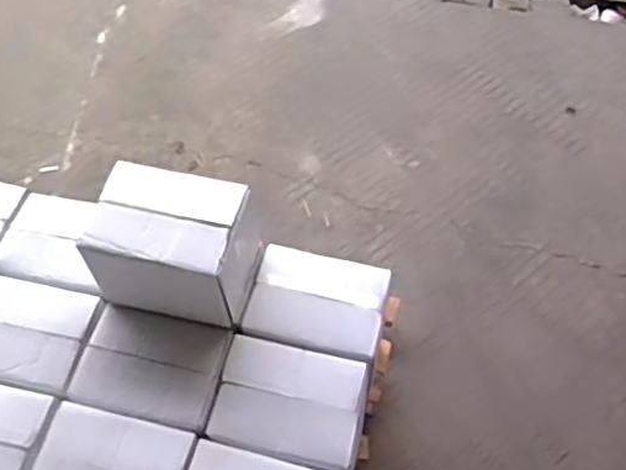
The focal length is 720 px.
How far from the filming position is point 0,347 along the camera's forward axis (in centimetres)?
119.2

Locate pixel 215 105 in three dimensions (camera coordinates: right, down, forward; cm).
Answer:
(-28.3, -37.5, 208.3)

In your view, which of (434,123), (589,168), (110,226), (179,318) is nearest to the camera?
(110,226)

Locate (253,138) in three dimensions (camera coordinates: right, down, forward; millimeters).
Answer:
(-165, -266, 1994)

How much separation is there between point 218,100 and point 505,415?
116.3 centimetres

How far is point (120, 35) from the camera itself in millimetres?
2257

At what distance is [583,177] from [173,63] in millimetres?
1221

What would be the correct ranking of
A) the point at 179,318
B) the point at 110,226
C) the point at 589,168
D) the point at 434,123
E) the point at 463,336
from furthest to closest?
1. the point at 434,123
2. the point at 589,168
3. the point at 463,336
4. the point at 179,318
5. the point at 110,226

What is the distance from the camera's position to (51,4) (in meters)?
2.398

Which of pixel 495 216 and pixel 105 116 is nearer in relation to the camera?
pixel 495 216

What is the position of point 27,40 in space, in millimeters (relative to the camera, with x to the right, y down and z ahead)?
(-911, -622, 2290)

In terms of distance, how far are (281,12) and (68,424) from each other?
160.5 centimetres

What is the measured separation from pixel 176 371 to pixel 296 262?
0.277m

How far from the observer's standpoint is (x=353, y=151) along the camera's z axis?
6.495 feet

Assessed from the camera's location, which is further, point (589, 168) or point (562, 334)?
point (589, 168)

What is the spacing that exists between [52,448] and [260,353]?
1.132ft

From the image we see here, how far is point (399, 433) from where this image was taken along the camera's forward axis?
4.940ft

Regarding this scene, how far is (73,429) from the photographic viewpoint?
1107 millimetres

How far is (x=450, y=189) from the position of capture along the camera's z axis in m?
1.947

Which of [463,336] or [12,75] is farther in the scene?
[12,75]

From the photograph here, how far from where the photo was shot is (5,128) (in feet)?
6.748

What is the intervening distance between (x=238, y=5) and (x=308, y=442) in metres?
1.646

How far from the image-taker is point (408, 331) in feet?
5.313
